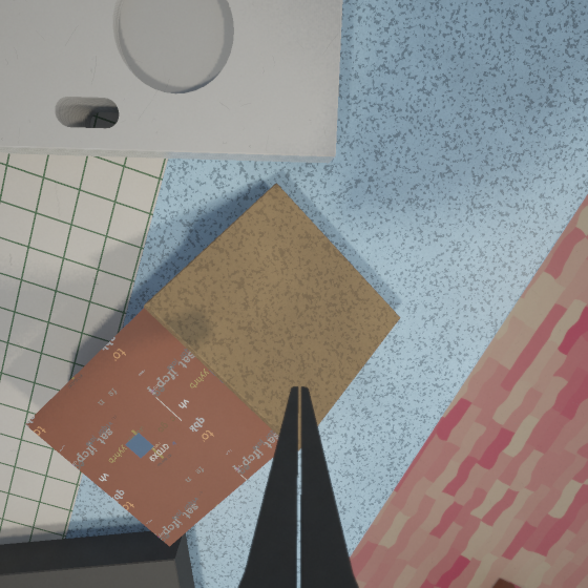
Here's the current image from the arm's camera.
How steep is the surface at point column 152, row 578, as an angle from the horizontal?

0 deg

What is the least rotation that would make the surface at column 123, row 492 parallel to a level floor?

0 deg

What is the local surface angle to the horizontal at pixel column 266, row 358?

29 deg

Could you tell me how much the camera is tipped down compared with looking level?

78 deg

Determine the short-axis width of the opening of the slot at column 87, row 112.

1.1 centimeters

